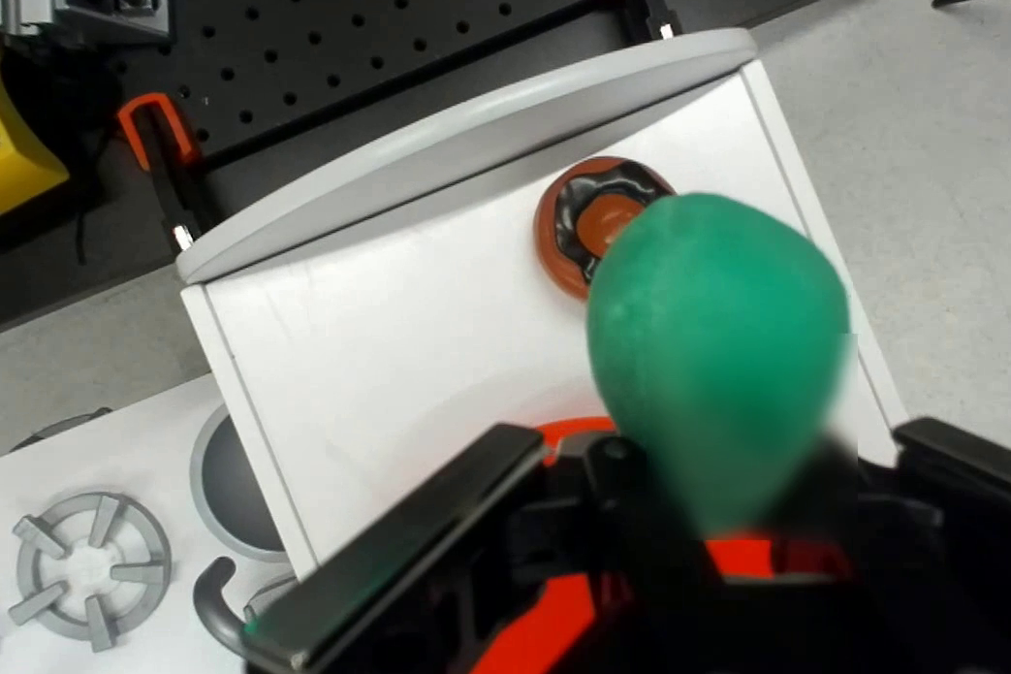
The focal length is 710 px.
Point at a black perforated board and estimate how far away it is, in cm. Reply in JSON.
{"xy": [275, 61], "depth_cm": 38.7}
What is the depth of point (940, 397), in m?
1.160
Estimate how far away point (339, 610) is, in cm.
8.7
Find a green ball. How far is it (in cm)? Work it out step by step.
Location: (719, 328)
Edge pixels: (618, 428), (829, 262)
Size in pixels = √((829 - 618)² + (428 - 262)²) = 268 px
True size ≈ 5.0 cm
Depth = focal length · true size / size in pixels = 710 · 5.0 / 268 = 13.2 cm
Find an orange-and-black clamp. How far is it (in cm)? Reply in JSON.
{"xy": [164, 146], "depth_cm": 36.8}
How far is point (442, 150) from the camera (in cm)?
25.3
